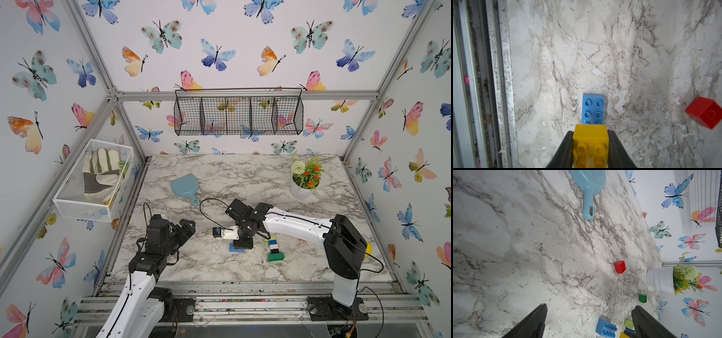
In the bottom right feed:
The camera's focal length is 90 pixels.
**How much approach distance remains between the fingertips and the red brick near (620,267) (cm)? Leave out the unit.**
19.6

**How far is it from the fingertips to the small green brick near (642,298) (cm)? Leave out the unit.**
44.1

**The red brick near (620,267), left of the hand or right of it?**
right

